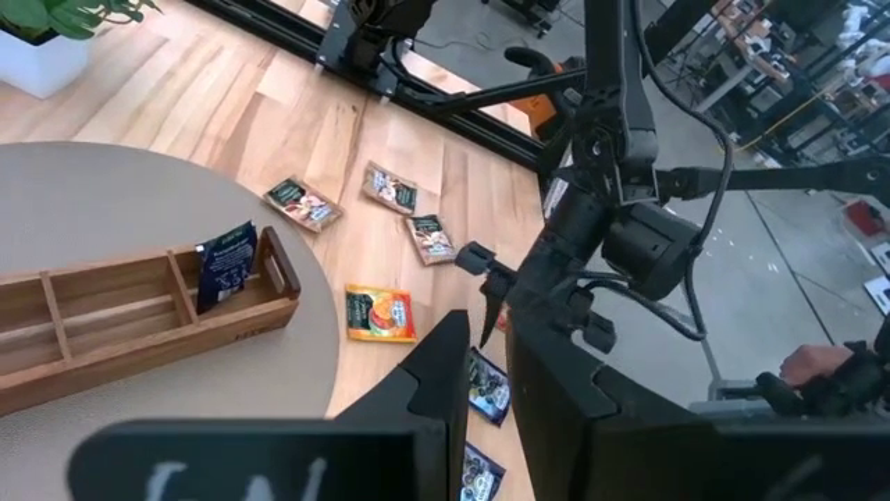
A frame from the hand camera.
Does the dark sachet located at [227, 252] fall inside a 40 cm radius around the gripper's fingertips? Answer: yes
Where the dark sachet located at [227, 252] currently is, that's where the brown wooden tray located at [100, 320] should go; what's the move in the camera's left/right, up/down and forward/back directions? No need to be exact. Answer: right by 9 cm; up by 5 cm; forward by 2 cm
